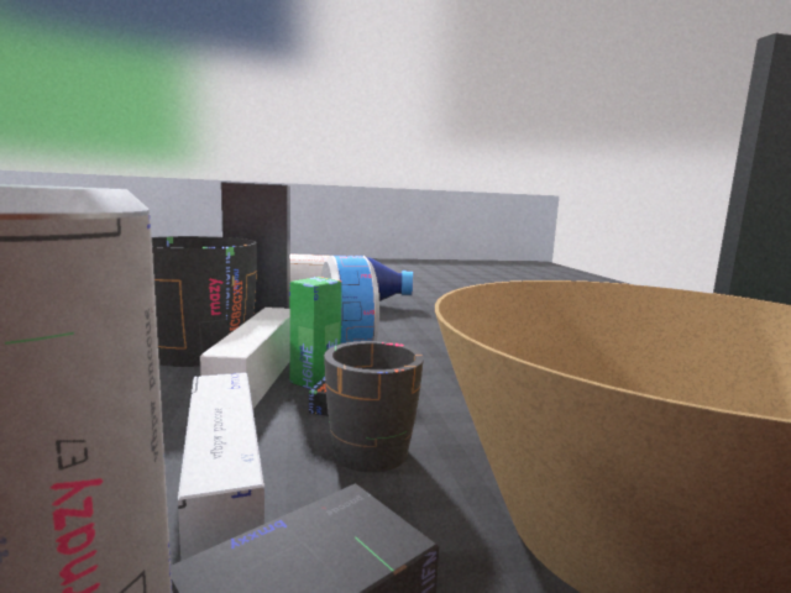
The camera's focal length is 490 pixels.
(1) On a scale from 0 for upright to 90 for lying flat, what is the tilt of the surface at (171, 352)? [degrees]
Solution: approximately 12°
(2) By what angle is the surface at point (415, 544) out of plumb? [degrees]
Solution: approximately 90°
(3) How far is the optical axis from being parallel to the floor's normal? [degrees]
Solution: approximately 78°
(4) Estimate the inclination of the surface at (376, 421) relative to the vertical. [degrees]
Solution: approximately 6°
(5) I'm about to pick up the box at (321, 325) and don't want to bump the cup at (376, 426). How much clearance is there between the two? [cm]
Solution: approximately 6.6 cm
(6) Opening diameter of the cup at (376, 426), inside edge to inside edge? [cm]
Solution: approximately 4.3 cm
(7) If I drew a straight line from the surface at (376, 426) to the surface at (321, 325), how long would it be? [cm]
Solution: approximately 12.0 cm
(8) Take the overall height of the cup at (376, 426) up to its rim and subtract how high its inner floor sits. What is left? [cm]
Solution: approximately 5.0 cm
